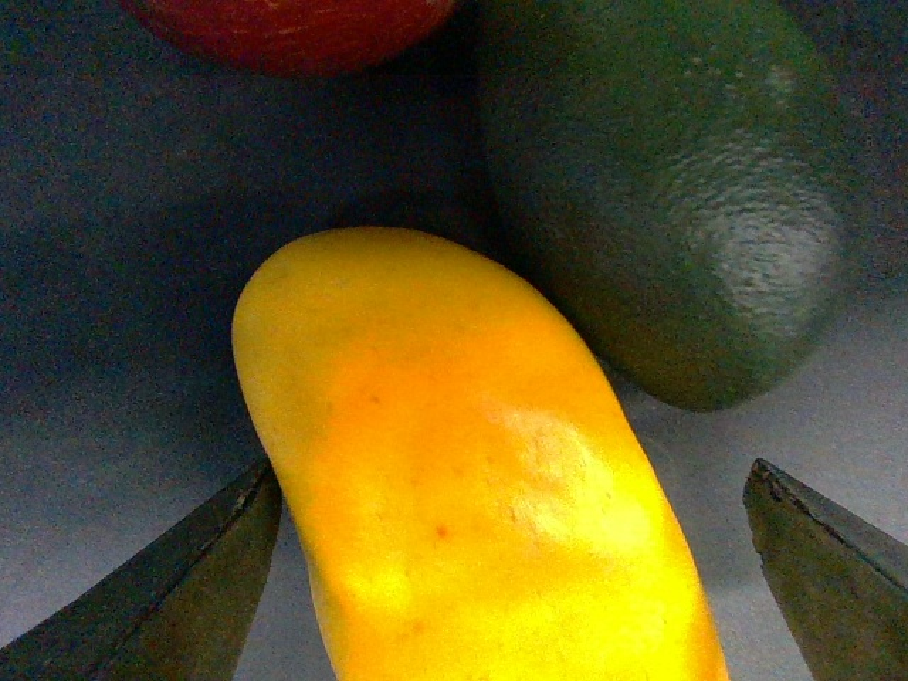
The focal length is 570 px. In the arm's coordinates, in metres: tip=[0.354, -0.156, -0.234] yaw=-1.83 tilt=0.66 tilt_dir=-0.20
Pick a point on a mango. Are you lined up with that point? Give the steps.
Mango: pixel (468, 527)
Spot straight below the gripper: (498, 473)
Error right in the picture ≈ -0.005 m
Error up in the picture ≈ -0.005 m
Picture right, in the arm's axes = (cos(yaw), sin(yaw)) = (cos(-1.83), sin(-1.83)) = (-0.256, -0.967)
Picture up, in the arm's axes = (-sin(yaw), cos(yaw)) = (0.967, -0.256)
Move = error right · picture right + error up · picture up = -0.005 · (-0.256, -0.967) + (-0.005) · (0.967, -0.256) = (-0.004, 0.006) m
New position = tip + move = (0.354, -0.156) + (-0.004, 0.006) = (0.350, -0.150) m
Length of the move = √((-0.004)² + 0.006²) = 0.007 m
Lined up (within 0.02 m)? 0.007 < 0.02, so yes
